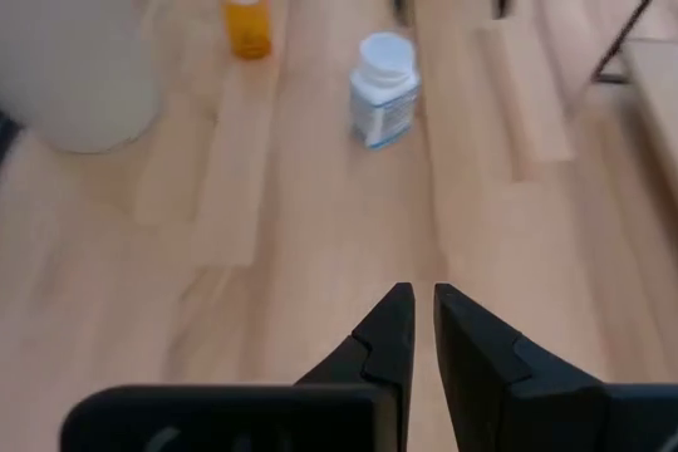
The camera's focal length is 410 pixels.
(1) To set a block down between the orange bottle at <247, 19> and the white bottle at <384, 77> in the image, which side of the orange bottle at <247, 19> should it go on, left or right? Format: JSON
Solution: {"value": "right"}
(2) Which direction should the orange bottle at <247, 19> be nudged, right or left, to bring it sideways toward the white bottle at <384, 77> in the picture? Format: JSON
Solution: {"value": "right"}
